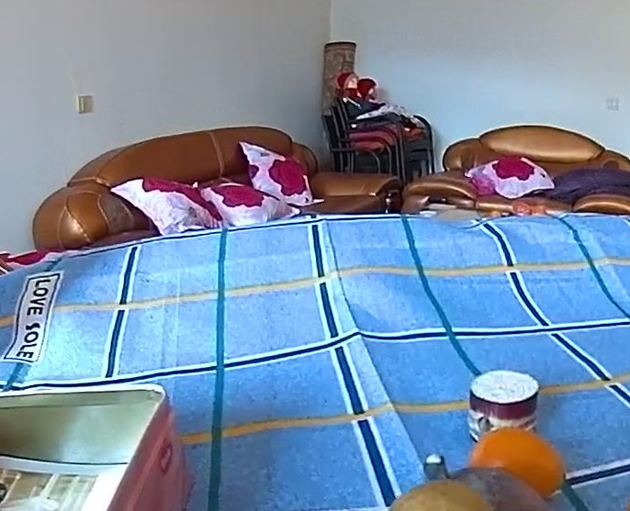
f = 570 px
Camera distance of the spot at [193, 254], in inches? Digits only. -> 18.0
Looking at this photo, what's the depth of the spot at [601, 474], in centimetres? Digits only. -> 21.8
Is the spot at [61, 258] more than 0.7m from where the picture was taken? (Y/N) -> N
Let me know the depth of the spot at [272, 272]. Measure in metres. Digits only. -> 0.439
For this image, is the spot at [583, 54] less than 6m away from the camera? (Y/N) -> Y
